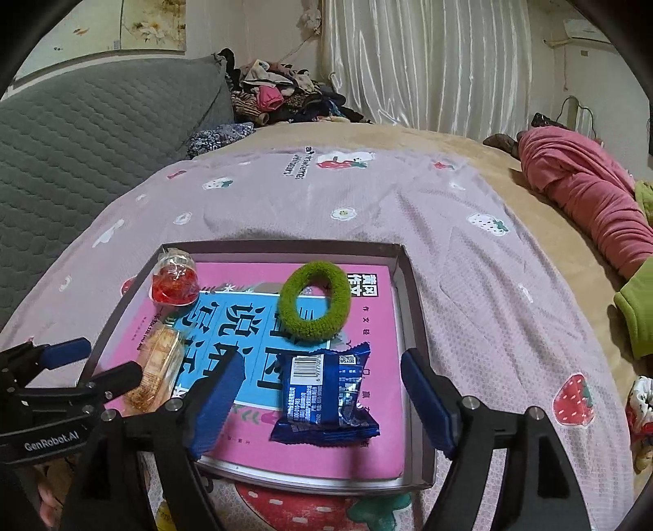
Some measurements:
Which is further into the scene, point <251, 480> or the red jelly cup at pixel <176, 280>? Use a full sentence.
Of point <251, 480> and the red jelly cup at pixel <176, 280>, the more remote from the camera is the red jelly cup at pixel <176, 280>.
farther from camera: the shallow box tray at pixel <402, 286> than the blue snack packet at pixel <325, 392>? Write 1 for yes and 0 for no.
1
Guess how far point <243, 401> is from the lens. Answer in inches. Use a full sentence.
In this image, the depth of point <243, 401> is roughly 6.7 in.
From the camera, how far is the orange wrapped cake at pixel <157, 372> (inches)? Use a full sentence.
The estimated depth of the orange wrapped cake at pixel <157, 372> from the camera is 6.2 in.
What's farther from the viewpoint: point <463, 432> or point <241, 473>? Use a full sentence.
In terms of distance to the camera, between point <463, 432> and point <241, 473> the larger belongs to point <241, 473>.
